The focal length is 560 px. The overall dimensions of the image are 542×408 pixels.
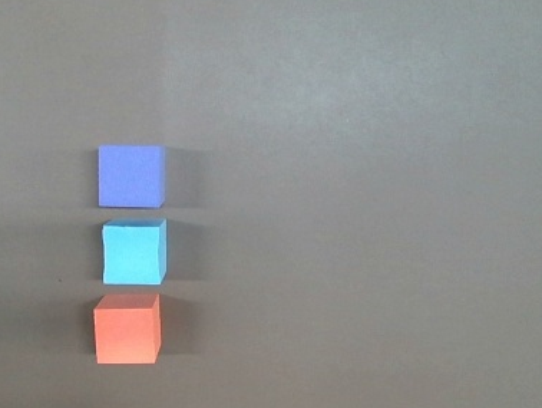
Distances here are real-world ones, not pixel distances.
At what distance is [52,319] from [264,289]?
0.812 ft

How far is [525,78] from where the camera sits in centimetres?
61.9

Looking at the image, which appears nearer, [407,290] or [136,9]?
[136,9]

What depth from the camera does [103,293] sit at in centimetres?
61.0

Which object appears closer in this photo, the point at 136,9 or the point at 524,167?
the point at 136,9

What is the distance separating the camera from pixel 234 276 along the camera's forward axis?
0.620 metres

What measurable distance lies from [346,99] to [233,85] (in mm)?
120

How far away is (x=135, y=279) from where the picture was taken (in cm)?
55.9

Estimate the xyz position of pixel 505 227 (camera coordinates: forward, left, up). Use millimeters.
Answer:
(637, -253, -27)

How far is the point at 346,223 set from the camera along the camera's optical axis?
0.623 metres

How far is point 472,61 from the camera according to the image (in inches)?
24.13

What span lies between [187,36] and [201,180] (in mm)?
149

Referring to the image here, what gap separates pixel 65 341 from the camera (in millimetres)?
613

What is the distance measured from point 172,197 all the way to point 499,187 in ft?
1.158

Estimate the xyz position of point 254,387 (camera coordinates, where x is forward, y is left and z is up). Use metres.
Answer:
(0.637, 0.019, -0.214)

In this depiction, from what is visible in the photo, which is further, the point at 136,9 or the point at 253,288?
the point at 253,288

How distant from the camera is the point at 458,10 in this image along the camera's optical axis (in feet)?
1.986

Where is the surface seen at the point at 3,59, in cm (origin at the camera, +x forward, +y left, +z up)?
(57.2, 28.3, 15.4)

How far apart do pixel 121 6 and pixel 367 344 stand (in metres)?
0.455

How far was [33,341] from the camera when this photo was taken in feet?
2.001

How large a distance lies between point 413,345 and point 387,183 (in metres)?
0.189
